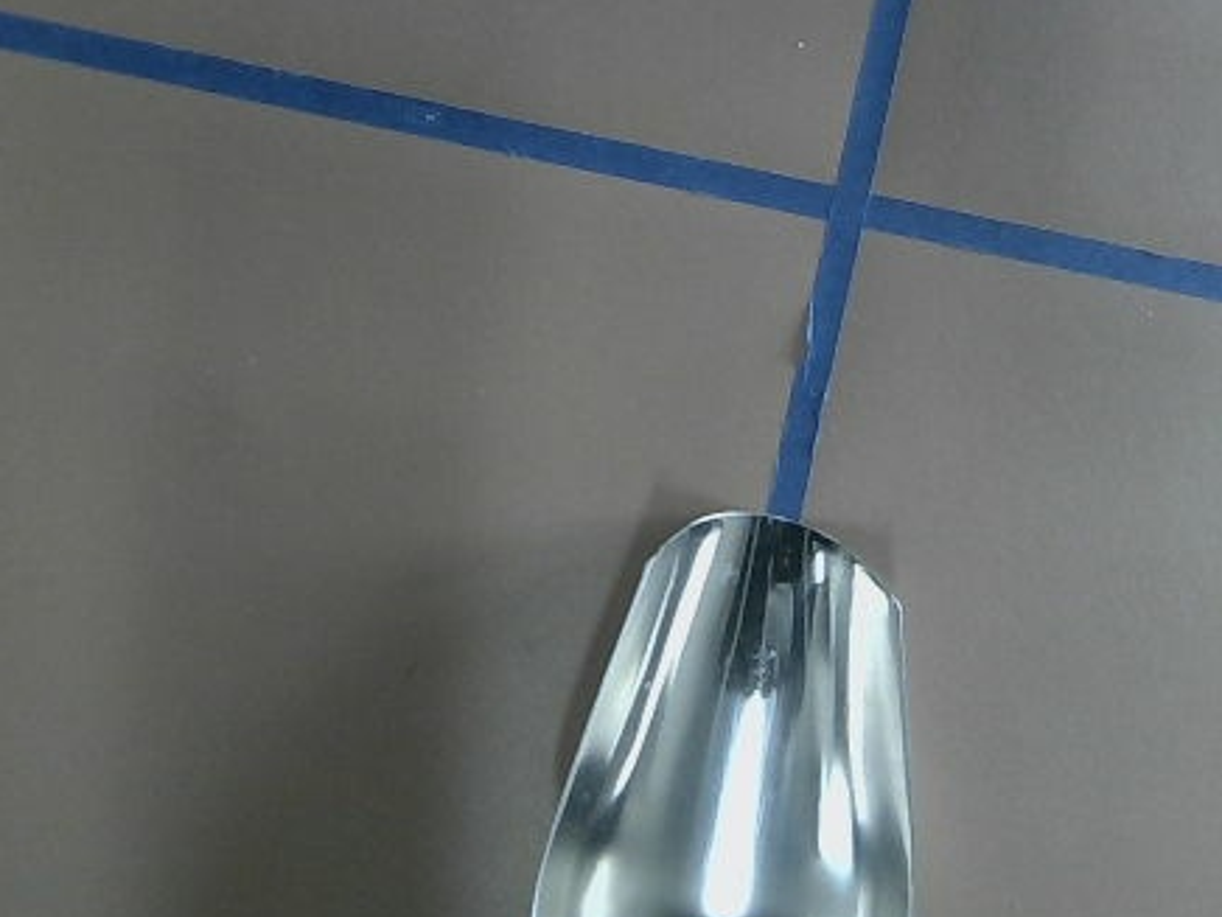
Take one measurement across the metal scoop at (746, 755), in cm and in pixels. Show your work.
Actual size ≈ 8.8 cm
Opposite edges: (578, 755), (903, 755)
Size in the image = 903 − 578 = 325 px
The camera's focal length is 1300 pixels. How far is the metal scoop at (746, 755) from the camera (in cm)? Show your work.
Distance from the camera = focal length × actual size ÷ size in the image = 1300 × 8.8 ÷ 325 = 35.2 cm
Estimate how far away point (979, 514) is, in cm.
36.9
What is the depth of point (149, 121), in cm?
35.4
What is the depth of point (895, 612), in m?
0.360
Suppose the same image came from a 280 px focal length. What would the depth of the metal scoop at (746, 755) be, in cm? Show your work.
Distance from the camera = focal length × actual size ÷ size in the image = 280 × 8.8 ÷ 325 = 7.6 cm
